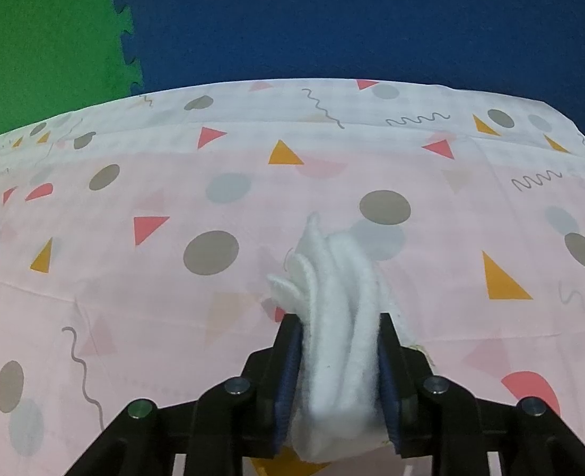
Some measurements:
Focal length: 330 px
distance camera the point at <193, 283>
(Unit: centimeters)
around 16.1 centimeters
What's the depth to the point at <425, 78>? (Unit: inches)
around 12.5 inches
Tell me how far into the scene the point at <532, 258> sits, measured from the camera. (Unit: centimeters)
around 15.2 centimeters
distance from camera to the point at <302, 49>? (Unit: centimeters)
around 31.5 centimeters
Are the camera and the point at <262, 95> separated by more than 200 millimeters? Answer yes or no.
yes
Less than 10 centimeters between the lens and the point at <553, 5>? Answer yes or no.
no
